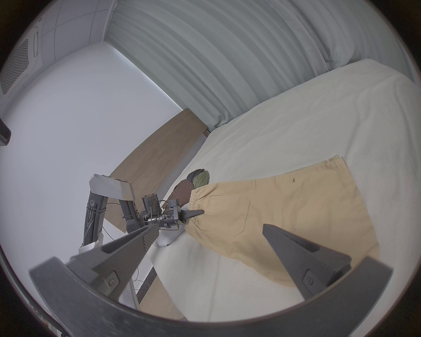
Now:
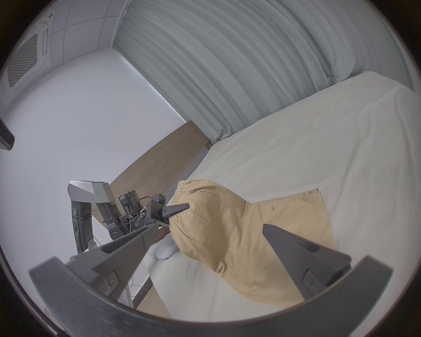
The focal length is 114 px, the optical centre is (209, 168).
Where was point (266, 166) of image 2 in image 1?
[265, 148]
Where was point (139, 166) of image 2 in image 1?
[137, 156]
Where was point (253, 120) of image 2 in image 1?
[251, 105]
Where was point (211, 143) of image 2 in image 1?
[209, 130]
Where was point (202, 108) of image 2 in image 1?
[198, 95]
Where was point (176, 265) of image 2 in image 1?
[177, 250]
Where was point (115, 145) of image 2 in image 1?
[111, 137]
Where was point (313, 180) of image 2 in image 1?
[313, 159]
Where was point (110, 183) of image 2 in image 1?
[109, 175]
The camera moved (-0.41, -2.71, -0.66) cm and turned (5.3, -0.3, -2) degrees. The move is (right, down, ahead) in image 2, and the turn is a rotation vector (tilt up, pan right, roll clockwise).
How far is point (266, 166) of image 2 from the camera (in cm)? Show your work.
Same point in image 1: (265, 148)
Lens distortion: small
Corrected for the turn = (265, 148) rotated by (-5.3, 0.3, 2) degrees = (266, 161)
Disparity in y = 161 - 166 = -5 px, too small to triangulate
Depth ≈ 46.8 cm
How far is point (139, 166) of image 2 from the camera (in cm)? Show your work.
Same point in image 1: (137, 156)
Lens distortion: too large to triangulate
Depth ≈ 95.1 cm
